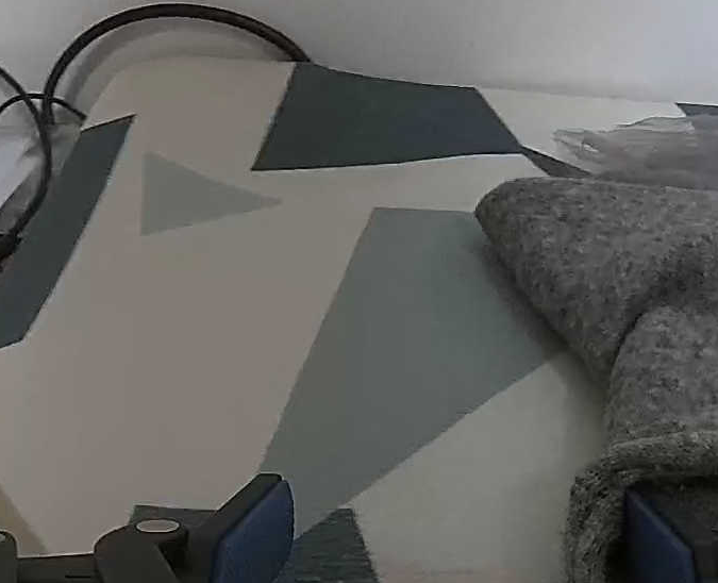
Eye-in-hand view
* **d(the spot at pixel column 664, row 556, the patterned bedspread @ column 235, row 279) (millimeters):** 180
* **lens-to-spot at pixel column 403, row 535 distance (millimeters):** 172
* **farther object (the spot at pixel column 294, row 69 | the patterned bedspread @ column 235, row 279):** spot at pixel column 294, row 69
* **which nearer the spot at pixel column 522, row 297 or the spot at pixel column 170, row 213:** spot at pixel column 522, row 297
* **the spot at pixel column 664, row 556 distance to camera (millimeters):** 104
